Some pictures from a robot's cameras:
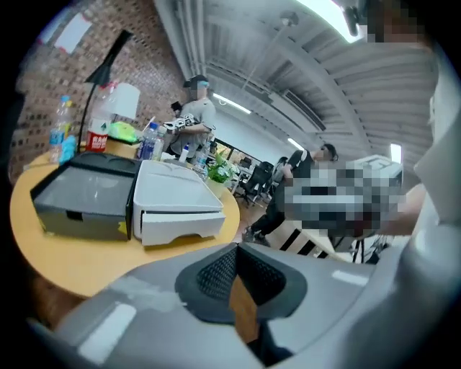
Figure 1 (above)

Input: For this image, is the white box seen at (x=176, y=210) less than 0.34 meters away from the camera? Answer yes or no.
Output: yes
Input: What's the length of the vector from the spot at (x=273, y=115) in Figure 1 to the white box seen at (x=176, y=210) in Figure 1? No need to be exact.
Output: ~4.0 meters
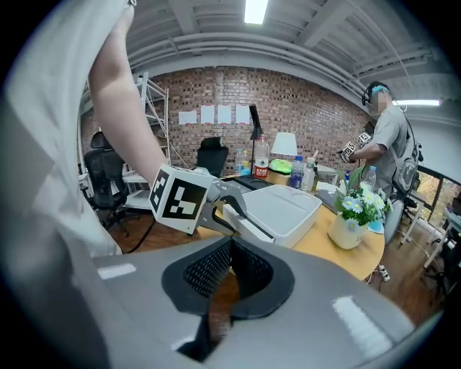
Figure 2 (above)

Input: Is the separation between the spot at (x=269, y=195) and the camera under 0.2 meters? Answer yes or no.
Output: no
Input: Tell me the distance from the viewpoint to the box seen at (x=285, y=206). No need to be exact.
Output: ~0.3 meters
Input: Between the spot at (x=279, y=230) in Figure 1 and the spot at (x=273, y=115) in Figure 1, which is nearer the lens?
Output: the spot at (x=279, y=230) in Figure 1
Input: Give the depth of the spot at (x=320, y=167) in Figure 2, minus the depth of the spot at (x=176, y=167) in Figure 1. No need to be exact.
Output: 1.0 meters
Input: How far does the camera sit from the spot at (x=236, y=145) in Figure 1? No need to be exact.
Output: ~3.9 meters
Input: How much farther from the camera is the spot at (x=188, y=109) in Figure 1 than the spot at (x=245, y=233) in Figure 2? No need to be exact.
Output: 0.7 meters
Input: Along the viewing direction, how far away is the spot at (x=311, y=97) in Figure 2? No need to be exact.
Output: ~1.4 meters
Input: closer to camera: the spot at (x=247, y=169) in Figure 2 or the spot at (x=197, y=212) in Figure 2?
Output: the spot at (x=197, y=212) in Figure 2
